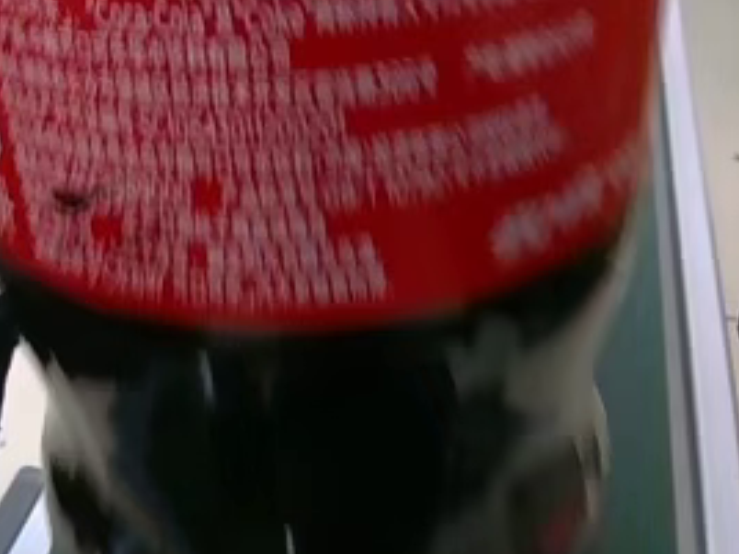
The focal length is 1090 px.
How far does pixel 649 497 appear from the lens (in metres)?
0.15

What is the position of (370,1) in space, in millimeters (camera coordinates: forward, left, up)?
(67, 0, 17)

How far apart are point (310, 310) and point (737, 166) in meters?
0.30

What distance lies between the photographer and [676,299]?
0.603ft

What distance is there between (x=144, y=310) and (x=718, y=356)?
4.40 inches

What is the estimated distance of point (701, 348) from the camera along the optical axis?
0.17 metres

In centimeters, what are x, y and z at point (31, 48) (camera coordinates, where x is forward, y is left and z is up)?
(7.3, 2.3, 1.6)

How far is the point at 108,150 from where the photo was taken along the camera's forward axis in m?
0.07

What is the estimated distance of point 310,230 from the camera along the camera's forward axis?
76mm

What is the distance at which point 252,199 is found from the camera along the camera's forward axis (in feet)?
0.24

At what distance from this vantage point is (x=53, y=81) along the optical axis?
0.07 m

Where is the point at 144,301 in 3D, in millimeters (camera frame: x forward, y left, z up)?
(83, 17, -2)

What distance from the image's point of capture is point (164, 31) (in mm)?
68

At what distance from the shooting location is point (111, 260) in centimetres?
8.2
